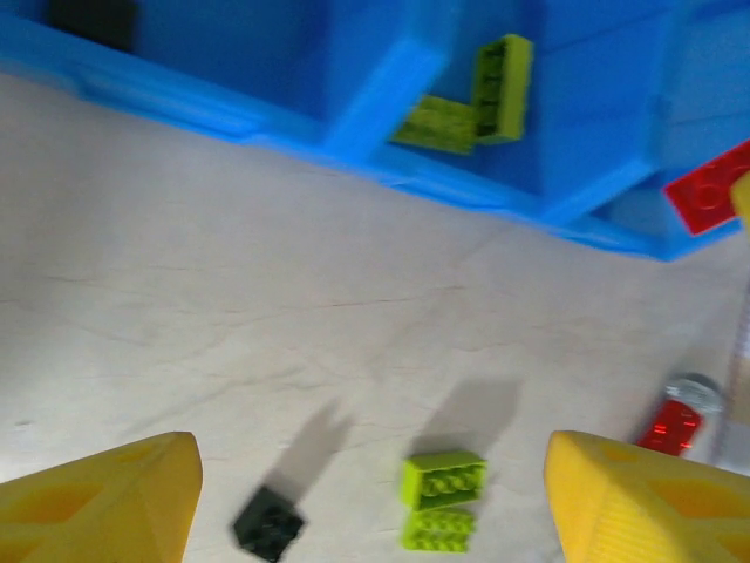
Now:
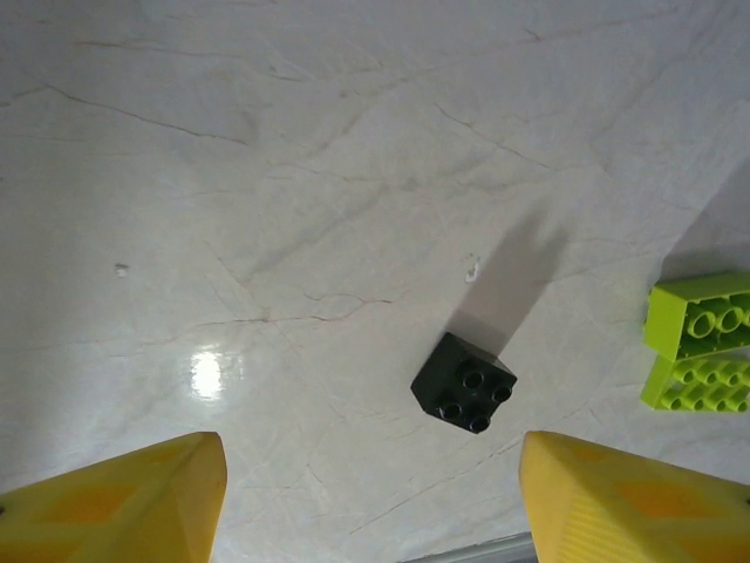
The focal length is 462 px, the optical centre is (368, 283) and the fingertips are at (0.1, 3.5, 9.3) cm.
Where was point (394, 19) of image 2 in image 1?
[255, 286]
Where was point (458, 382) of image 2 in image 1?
[265, 524]
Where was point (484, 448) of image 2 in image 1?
out of view
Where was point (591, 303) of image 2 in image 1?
[365, 468]
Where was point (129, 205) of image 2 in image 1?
[46, 380]
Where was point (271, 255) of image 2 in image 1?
[145, 421]
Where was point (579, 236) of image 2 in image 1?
[359, 421]
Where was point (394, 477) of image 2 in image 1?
out of view
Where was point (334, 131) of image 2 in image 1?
[205, 345]
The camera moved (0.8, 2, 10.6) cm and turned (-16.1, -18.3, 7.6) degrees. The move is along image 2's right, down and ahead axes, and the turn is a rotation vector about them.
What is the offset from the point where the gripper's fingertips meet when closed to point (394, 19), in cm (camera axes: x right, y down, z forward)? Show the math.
In image 1: (255, 286)
Lens distortion: small
Without the rotation = (255, 286) rotated by (16.1, 18.3, -7.6) degrees = (397, 159)
Shift in y = 159 − 19 = 140 px
Pixels from centre = 159 − 283 = -124 px
Depth = (focal length × move down − pixels from centre × move ahead) ÷ shift = (462 × 2 − (-124) × 10.6) ÷ 140 = (924 − (-1314.4)) ÷ 140 = 2238.4 ÷ 140 = 16.0 cm
Right of the camera = (x − centre x) × depth ÷ focal length = (394 − 368) × 16.0 ÷ 462 = 0.9 cm
Down from the camera = (y − centre y) × depth ÷ focal length = (19 − 283) × 16.0 ÷ 462 = -9.1 cm
From the fingertips = (right, down, depth) − fingertips = (0.9, -9.1, 16.0) − (0.1, 3.5, 9.3) = (0.8, -12.6, 6.7) cm
Is that point where the fingertips would close? no
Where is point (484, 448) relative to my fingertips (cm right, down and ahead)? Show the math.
In image 1: out of view, so can't triangulate
Depth by eye ≈ 23.3 cm
Right of the camera = (x − centre x) × depth ÷ focal length = (484 − 368) × 23.3 ÷ 462 = 5.9 cm
Down from the camera = (y − centre y) × depth ÷ focal length = (448 − 283) × 23.3 ÷ 462 = 8.3 cm
From the fingertips = (right, down, depth) − fingertips = (5.9, 8.3, 23.3) − (0.1, 3.5, 9.3) = (5.8, 4.8, 14.0) cm
Is that point where the fingertips would close? no
